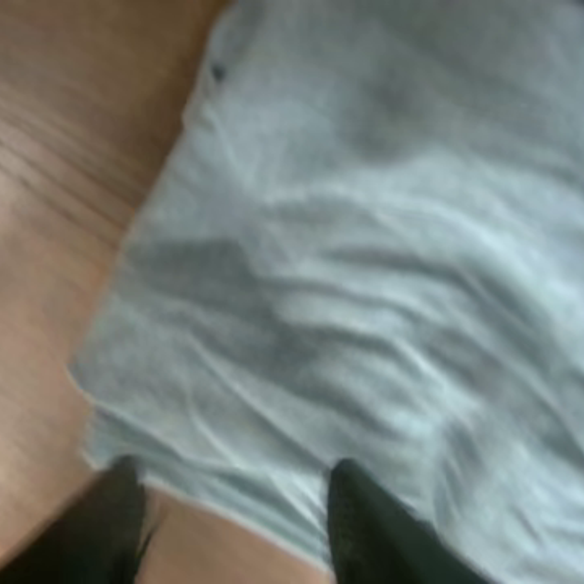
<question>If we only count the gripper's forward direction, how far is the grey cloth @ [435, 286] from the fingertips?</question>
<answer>around 3.4in</answer>
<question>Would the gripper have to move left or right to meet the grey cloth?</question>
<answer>right</answer>
